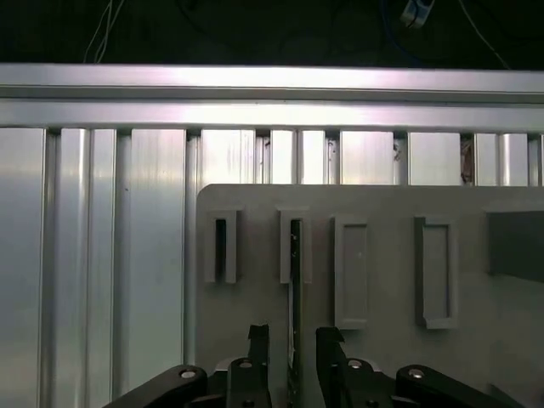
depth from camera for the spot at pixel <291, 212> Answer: It's about 16.6 cm away.
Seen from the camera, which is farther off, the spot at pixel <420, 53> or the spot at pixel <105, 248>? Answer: The spot at pixel <420, 53> is the farther one.
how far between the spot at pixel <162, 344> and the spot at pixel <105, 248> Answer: They're about 6.3 cm apart.
